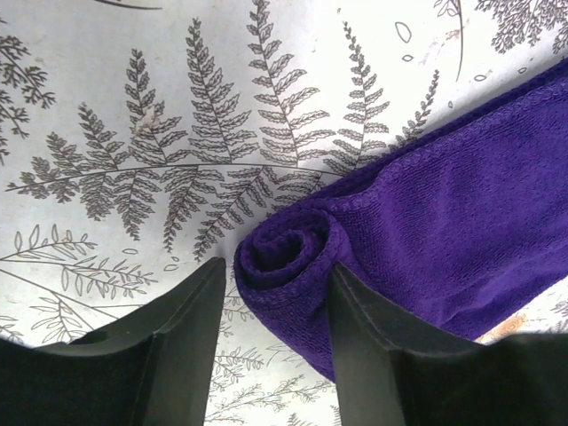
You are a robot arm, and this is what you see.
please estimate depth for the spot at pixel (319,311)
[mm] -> Around 149 millimeters
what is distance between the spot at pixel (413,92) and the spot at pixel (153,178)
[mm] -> Around 97 millimeters
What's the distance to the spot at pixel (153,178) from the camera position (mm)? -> Around 122 millimeters
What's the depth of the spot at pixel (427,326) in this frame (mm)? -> Around 83 millimeters
